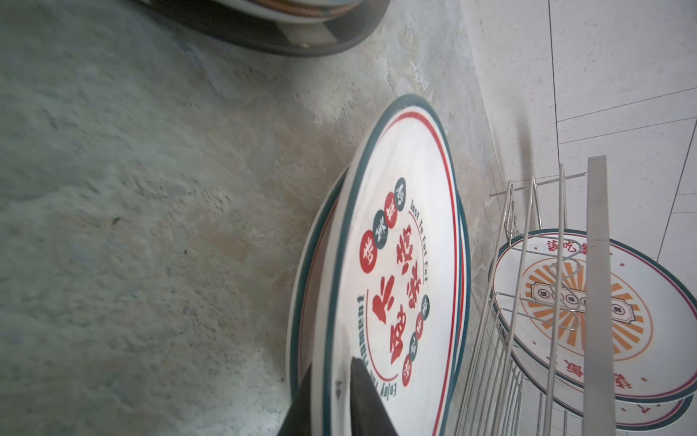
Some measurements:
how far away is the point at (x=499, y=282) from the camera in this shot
~0.297 m
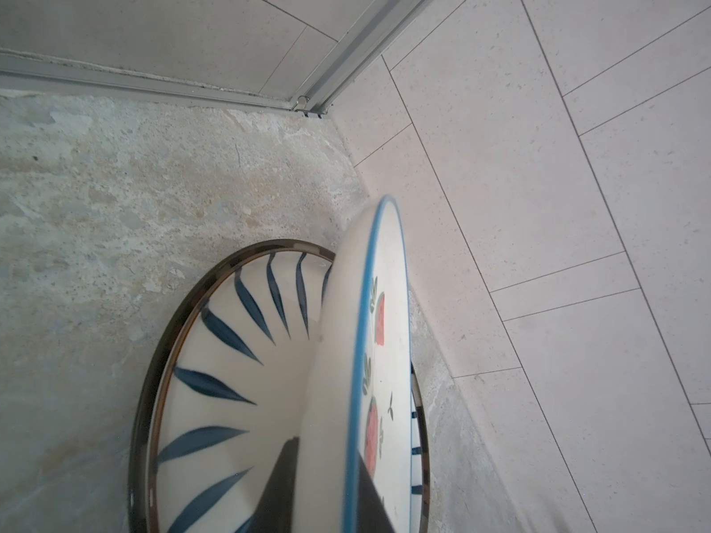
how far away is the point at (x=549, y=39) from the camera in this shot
~0.307 m
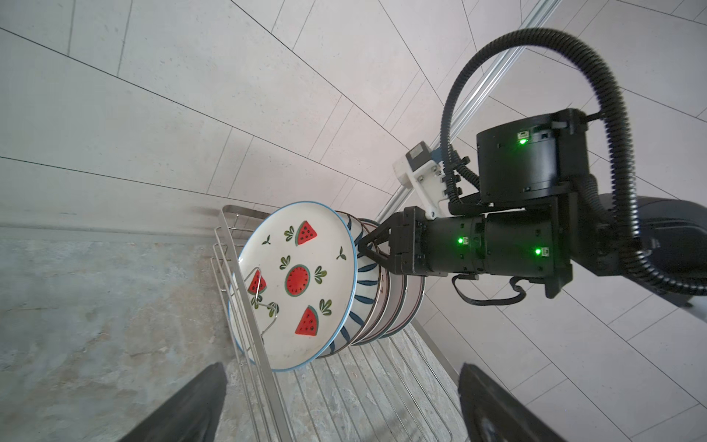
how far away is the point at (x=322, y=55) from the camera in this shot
~0.395 m
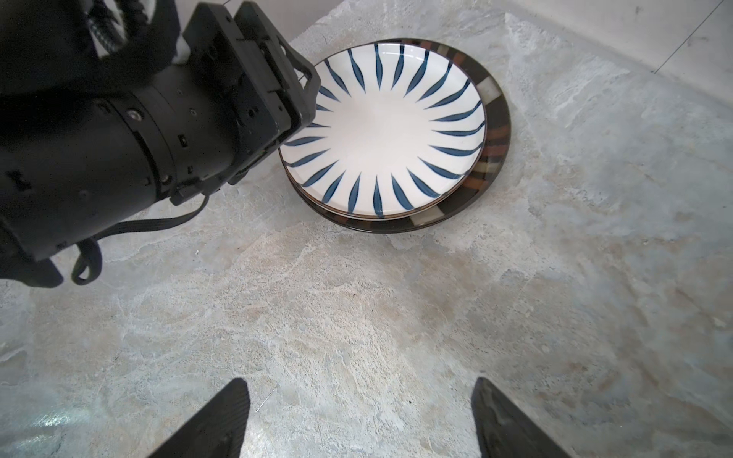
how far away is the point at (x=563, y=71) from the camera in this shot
~0.279 m
